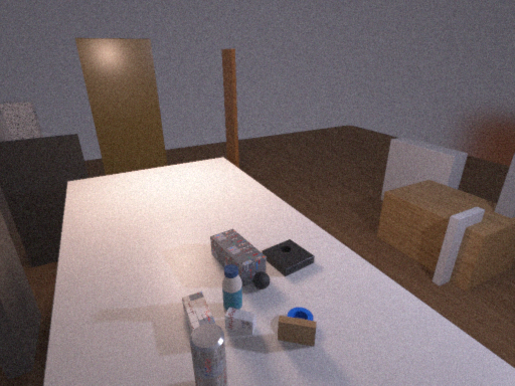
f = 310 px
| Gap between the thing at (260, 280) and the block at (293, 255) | 5.2 cm |
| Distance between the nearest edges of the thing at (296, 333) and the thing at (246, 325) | 5.1 cm |
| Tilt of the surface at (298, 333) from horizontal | 90° |
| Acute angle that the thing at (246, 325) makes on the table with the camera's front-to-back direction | 73° |
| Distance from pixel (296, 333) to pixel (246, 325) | 10.1 cm |
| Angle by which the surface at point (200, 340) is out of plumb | 89° |
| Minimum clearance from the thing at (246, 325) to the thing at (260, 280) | 9.5 cm |
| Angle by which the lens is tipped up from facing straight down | 66° |
